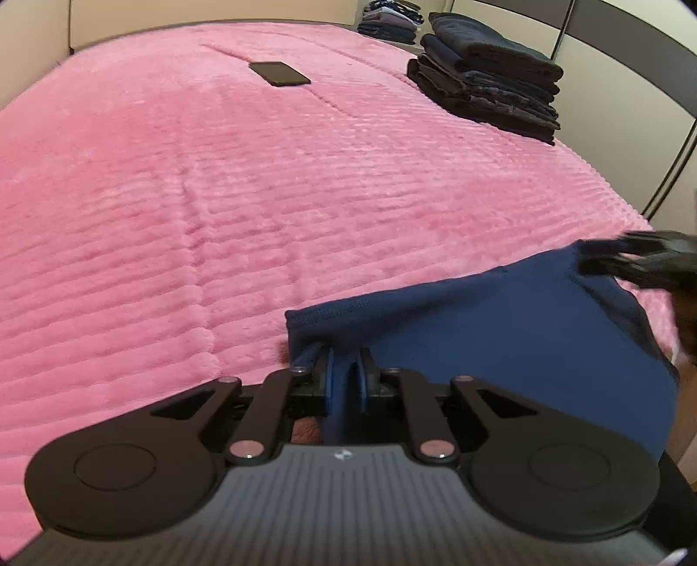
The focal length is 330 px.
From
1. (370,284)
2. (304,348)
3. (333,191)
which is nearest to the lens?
(304,348)

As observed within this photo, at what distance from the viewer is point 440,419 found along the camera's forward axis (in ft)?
0.232

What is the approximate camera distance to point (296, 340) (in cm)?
16.0

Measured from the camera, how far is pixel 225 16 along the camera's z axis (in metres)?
1.054

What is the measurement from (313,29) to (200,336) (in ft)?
4.709

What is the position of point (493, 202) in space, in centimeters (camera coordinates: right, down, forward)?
(16.8, -8.8, 33.3)

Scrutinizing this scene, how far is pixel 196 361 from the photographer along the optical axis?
15.8cm

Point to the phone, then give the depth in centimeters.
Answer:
(280, 73), 50.8 centimeters

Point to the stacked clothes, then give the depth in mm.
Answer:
[487,76], 514 mm

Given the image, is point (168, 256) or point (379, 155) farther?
point (379, 155)

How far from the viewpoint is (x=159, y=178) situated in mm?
255

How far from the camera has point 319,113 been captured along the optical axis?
0.402 meters

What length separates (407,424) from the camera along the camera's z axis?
70mm

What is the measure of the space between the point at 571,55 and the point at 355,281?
1.673 metres

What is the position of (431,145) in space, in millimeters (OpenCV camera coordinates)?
(116, -182, 400)

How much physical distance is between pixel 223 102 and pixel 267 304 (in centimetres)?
35.7

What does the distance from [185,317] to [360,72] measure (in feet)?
2.205

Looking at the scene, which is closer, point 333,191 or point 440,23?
point 333,191

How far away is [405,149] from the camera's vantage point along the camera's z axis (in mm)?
371
